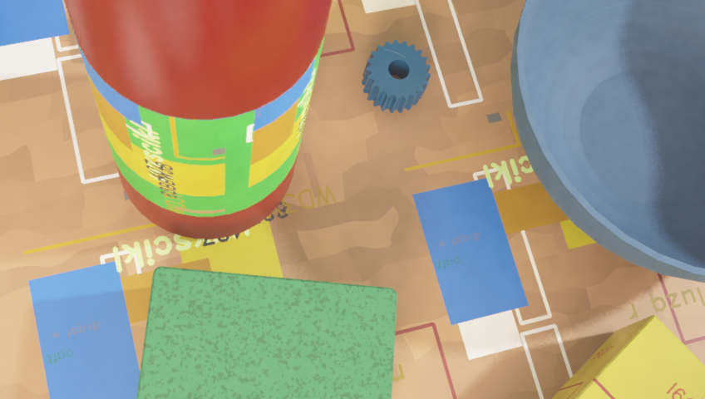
**Question:** Is the gear seen at (400, 66) more distant from the camera than 8.2 inches?
A: Yes
B: No
**Answer:** A

**Question:** Is the camera more than 30 inches away from the surface at (251, 302)?
A: Yes
B: No
**Answer:** B

**Question:** From the camera's point of view, which is nearer: the surface at (179, 391) or the surface at (110, 175)?
A: the surface at (110, 175)
B: the surface at (179, 391)
**Answer:** B

**Question:** Report the depth value at the surface at (68, 2).
A: 11 inches
B: 16 inches
**Answer:** A

**Question:** Say how far the gear seen at (400, 66) is from the surface at (68, 2).
A: 9 inches
B: 18 inches
**Answer:** A

